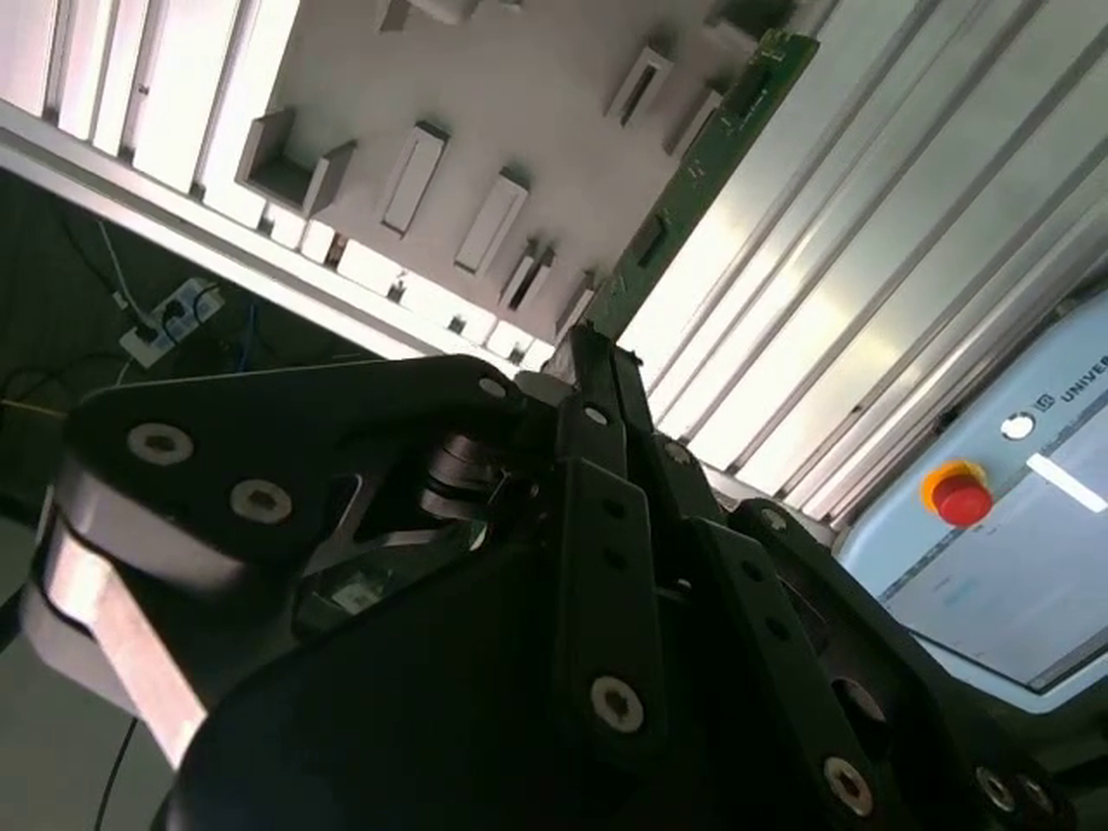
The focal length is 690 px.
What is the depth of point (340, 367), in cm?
10.2
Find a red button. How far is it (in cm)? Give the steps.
Pixel: (963, 501)
Edge pixels: (950, 476), (974, 524)
Size in the image = √((974 − 950)² + (524 − 476)²) = 54 px
Physical size ≈ 3.1 cm
Distance = focal length × physical size / size in the image = 690 × 3.1 / 54 = 39.6 cm
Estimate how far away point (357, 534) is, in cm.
10.3
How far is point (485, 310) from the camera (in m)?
0.393
